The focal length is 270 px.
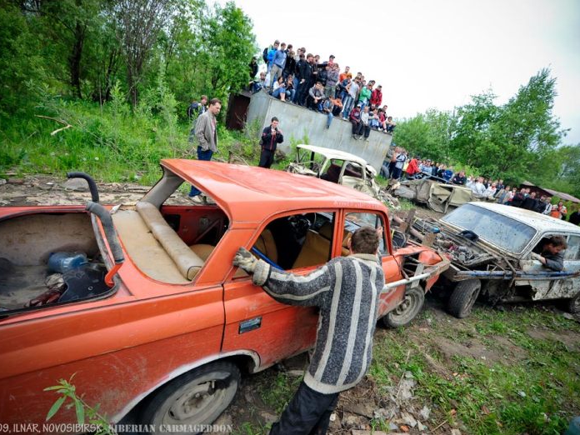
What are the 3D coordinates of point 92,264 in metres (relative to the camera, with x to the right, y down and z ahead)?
(-1.60, 0.38, 2.26)

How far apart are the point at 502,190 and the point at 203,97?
1646 centimetres

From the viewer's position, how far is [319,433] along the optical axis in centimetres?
208

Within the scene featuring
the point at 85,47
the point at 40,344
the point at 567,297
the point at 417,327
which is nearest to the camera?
the point at 40,344

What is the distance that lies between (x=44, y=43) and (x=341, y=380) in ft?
44.5

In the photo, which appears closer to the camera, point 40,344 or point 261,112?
point 40,344

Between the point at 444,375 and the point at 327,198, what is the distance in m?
2.79

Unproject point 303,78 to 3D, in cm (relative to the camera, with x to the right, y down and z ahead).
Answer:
(62, -596, 1166)

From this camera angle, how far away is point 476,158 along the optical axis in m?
25.4

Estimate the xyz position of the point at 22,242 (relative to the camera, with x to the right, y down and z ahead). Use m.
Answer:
(-2.13, 0.20, 2.25)

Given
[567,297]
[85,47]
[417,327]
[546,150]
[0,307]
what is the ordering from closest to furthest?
[0,307] → [417,327] → [567,297] → [85,47] → [546,150]

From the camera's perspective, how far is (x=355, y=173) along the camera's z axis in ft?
28.2

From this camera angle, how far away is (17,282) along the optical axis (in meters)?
2.14

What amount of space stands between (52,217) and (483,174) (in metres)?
30.4

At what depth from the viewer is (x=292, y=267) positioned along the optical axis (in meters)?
2.97

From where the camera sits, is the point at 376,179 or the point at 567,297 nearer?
the point at 567,297

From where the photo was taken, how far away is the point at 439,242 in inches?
193

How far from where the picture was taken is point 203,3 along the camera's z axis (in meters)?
12.6

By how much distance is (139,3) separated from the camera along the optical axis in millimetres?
8992

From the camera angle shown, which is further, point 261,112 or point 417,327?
point 261,112

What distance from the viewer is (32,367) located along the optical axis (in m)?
1.28

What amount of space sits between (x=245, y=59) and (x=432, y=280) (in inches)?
524

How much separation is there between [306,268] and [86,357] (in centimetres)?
146
